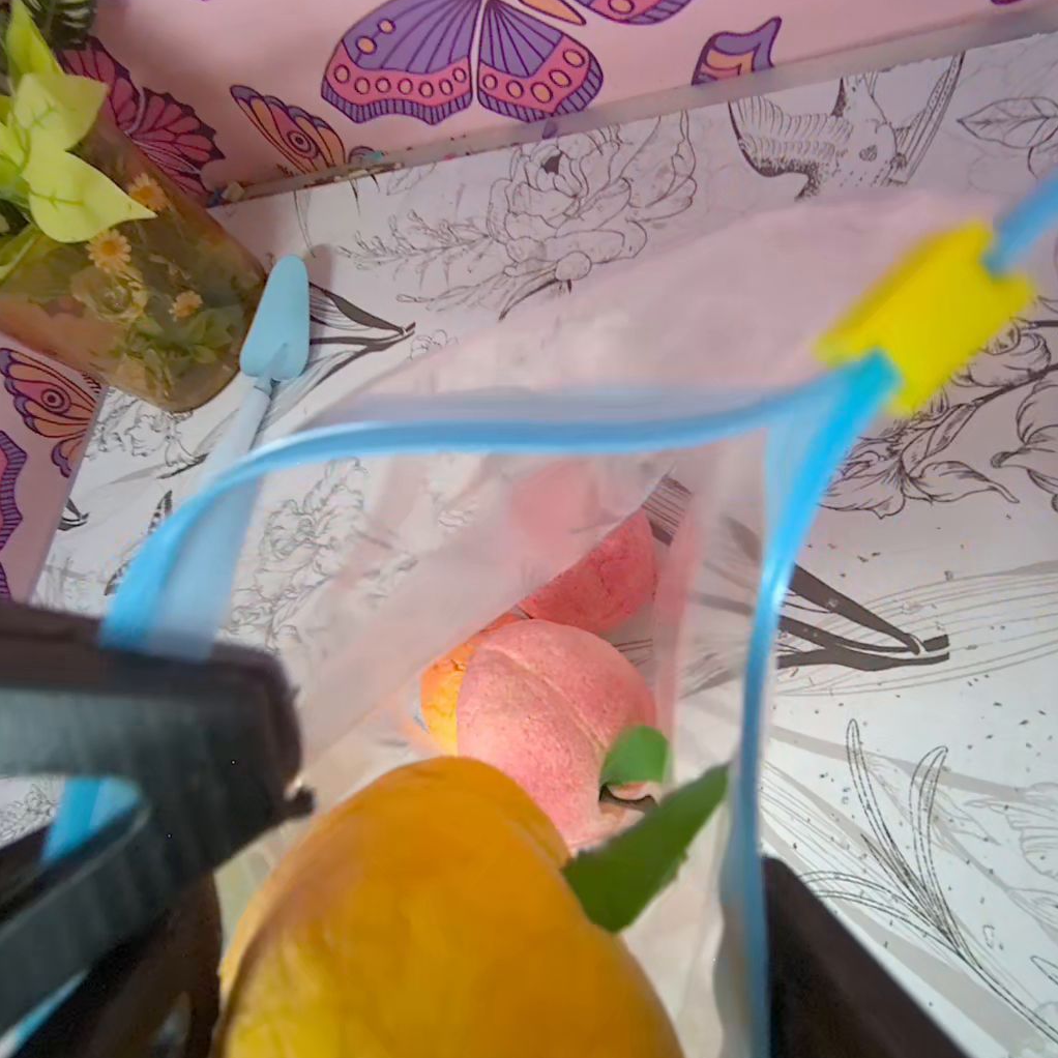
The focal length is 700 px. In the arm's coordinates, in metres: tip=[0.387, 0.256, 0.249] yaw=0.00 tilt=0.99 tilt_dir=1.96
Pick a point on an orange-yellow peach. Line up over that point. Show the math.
Orange-yellow peach: at (451, 964)
Where the gripper would land: (483, 905)
Error right in the image ≈ 0.006 m (measured in the arm's xy plane; from this camera angle, the point appears left of the landing spot)
Error up in the image ≈ -0.004 m
Image right, in the arm's axes = (cos(yaw), sin(yaw)) = (cos(0.00), sin(0.00)) = (1.000, 0.000)
Image up, in the arm's axes = (-sin(yaw), cos(yaw)) = (0.000, 1.000)
Move = error right * image right + error up * image up = 0.006 * (1.000, 0.000) + (-0.004) * (0.000, 1.000) = (0.006, -0.004) m
Target = tip + move = (0.387, 0.256) + (0.006, -0.004) = (0.393, 0.252) m
Distance to move = sqrt(0.006^2 + (-0.004)^2) = 0.007 m
Lined up already (within 0.02 m)? 0.007 < 0.02, so yes
